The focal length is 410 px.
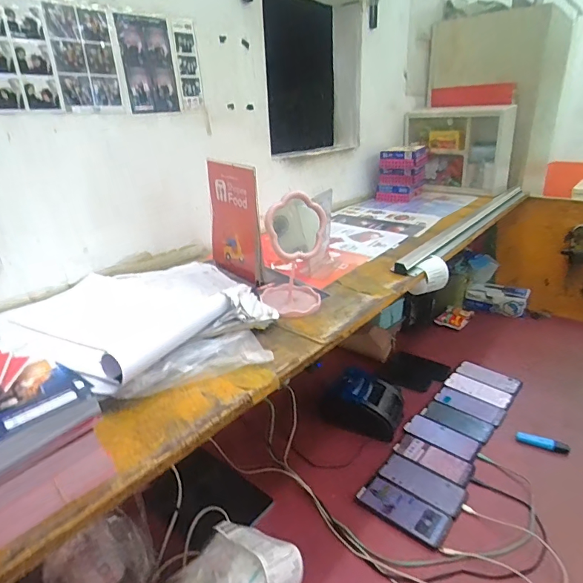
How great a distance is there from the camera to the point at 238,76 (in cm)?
91.2

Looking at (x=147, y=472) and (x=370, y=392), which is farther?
(x=370, y=392)

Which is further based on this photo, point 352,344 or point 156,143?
point 352,344

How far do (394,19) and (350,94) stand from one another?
0.293m

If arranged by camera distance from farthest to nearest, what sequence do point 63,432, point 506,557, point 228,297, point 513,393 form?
1. point 513,393
2. point 506,557
3. point 228,297
4. point 63,432

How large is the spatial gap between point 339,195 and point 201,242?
0.556 meters

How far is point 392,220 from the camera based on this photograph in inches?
46.18

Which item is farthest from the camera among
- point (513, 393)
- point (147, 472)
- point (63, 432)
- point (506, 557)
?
point (513, 393)

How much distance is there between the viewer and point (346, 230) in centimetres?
109.6

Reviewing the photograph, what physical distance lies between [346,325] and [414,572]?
1.484 feet

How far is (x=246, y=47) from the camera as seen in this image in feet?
3.002

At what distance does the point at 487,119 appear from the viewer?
127.5 cm

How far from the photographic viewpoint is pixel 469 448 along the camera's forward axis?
95.8cm

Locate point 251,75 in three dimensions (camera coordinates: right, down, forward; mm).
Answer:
(-90, -491, 942)

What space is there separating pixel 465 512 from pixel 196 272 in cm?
70.4

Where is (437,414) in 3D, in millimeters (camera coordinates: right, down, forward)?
(379, 319, 1069)

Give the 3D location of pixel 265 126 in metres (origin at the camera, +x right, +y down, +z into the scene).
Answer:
(-0.062, -0.398, 1.000)

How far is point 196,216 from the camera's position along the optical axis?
906mm

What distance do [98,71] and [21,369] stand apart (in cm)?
55.3

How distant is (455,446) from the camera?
96.8 centimetres

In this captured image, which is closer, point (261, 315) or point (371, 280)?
point (261, 315)

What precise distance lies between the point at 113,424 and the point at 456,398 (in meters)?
0.941

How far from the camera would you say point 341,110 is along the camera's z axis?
1.354 m
